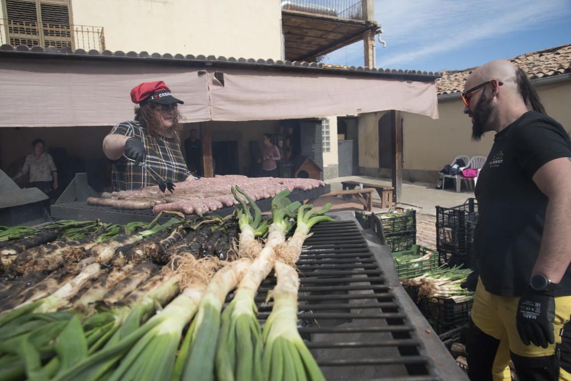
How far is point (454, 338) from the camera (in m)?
3.36
